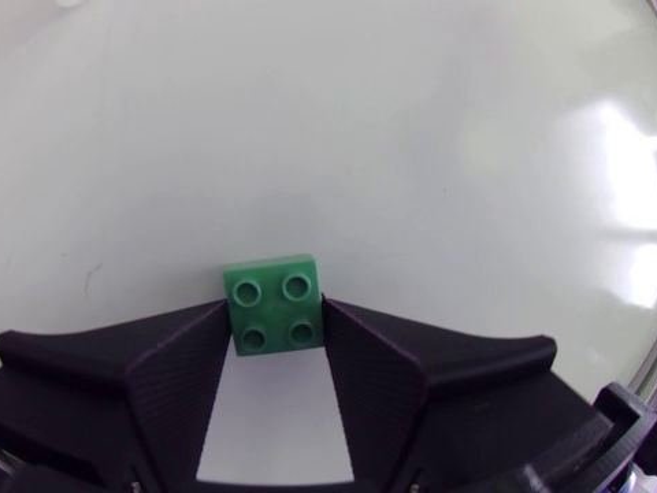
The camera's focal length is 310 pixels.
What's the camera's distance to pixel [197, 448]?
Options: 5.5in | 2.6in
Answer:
2.6in
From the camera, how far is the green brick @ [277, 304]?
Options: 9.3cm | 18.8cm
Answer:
9.3cm
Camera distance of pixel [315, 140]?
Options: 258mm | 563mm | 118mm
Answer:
118mm
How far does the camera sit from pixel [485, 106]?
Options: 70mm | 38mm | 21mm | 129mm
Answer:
129mm
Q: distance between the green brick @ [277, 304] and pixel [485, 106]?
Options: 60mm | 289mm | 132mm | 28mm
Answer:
132mm
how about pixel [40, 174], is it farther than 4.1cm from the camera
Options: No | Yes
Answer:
Yes
